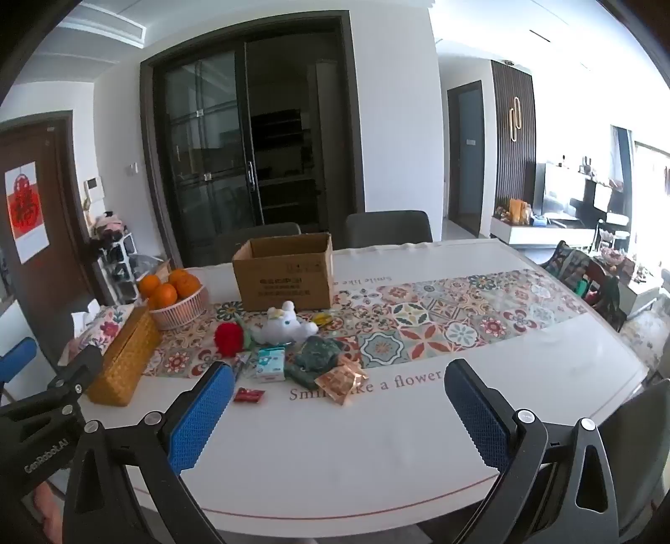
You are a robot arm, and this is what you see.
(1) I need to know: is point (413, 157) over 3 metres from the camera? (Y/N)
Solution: N.
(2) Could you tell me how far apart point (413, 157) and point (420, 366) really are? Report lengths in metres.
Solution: 1.559 metres.
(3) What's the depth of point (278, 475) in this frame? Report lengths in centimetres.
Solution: 29.0 centimetres.
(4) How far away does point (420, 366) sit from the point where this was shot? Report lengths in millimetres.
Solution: 456 millimetres.
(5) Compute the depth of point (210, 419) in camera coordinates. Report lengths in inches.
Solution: 3.2 inches.
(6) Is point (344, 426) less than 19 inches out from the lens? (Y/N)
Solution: Y.
